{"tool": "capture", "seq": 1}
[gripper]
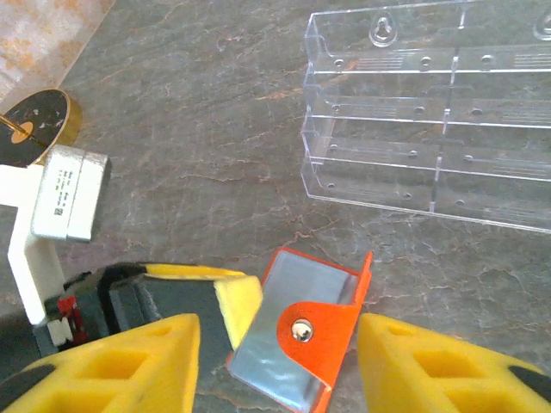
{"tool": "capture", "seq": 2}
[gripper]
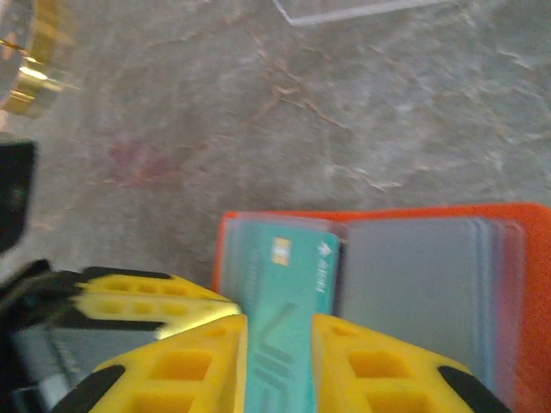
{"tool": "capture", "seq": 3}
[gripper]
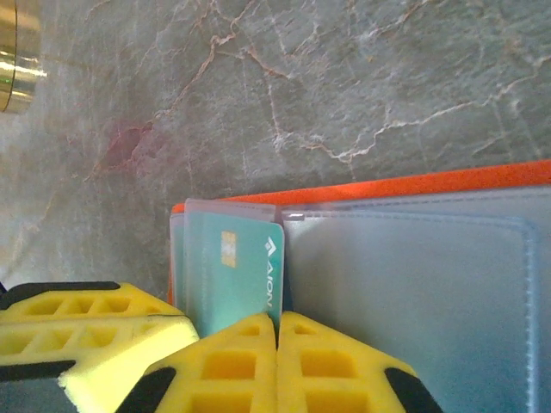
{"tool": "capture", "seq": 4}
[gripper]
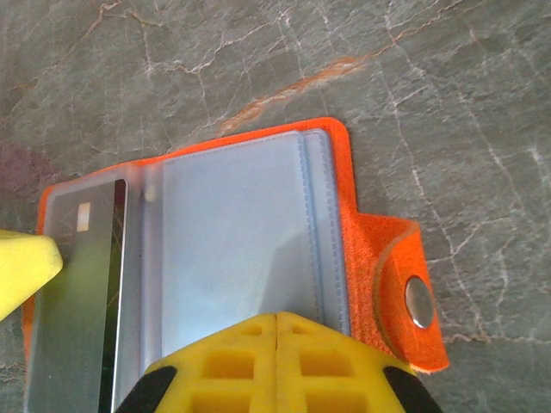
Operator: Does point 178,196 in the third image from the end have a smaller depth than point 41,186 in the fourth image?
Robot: No.
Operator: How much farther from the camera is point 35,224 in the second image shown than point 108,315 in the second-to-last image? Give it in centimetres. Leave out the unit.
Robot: 22.3
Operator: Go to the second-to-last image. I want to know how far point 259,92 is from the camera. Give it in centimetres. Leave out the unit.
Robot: 11.5
